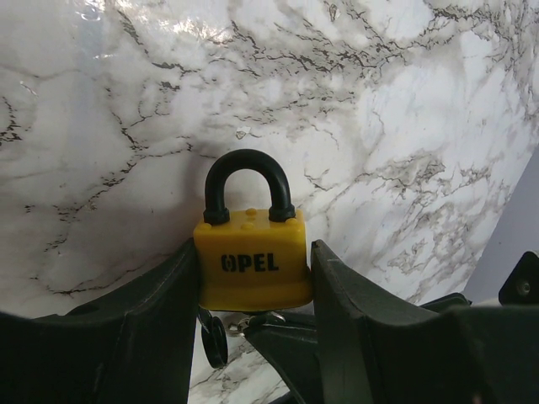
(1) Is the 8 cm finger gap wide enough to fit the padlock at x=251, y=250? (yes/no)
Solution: yes
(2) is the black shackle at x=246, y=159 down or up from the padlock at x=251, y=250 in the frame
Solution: up
